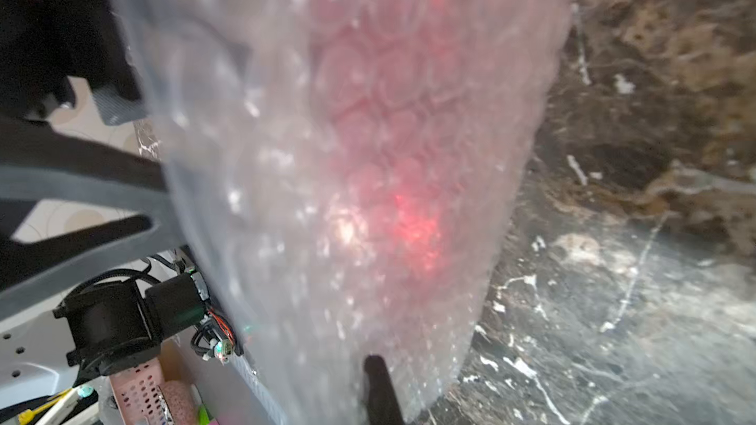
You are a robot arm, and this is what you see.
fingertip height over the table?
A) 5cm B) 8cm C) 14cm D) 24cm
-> B)
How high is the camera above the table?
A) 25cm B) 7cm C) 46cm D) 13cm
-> D)
